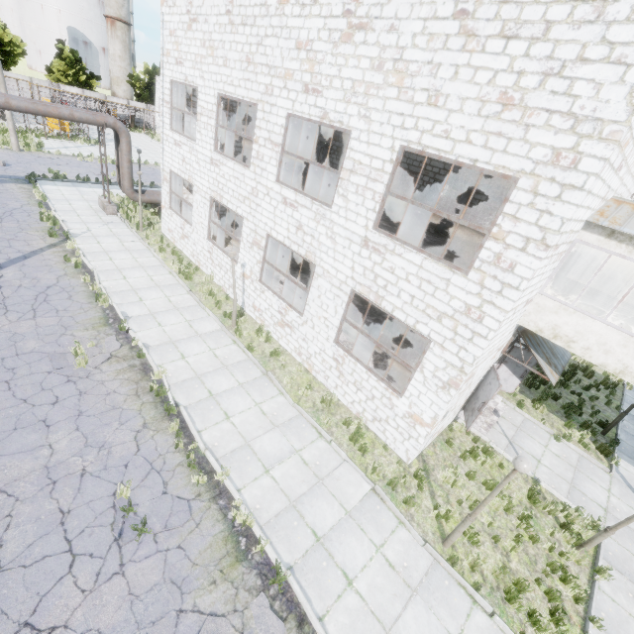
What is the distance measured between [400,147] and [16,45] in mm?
64012

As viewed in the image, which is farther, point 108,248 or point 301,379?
point 108,248

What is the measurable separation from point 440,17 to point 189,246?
47.1ft

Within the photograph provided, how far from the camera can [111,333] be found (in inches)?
437

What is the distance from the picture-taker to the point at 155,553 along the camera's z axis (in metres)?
6.27

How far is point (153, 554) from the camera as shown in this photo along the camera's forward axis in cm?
625

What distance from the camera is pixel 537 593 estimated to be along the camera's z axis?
24.2 ft

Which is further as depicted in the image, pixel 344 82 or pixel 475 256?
pixel 344 82

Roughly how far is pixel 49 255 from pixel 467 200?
19399 mm

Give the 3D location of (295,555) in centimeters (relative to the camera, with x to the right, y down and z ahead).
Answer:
(-46, 514, 684)

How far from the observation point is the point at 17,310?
10898mm

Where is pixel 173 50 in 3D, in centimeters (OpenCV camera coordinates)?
(-641, -1195, 1419)

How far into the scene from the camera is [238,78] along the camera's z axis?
11461 mm

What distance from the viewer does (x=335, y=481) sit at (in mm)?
8438

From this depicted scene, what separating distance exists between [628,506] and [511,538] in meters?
5.31

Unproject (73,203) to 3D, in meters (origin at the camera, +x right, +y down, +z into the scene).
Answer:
(-15.22, -7.10, 19.84)

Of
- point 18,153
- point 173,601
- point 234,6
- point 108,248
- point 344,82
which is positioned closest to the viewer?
point 173,601

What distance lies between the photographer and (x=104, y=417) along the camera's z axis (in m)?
8.41

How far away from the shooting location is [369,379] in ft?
32.6

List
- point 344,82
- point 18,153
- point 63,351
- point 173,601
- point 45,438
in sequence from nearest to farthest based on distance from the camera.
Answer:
point 173,601 < point 45,438 < point 344,82 < point 63,351 < point 18,153

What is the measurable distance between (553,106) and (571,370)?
52.4 feet

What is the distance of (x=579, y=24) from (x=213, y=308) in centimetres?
1318

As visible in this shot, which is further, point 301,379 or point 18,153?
point 18,153
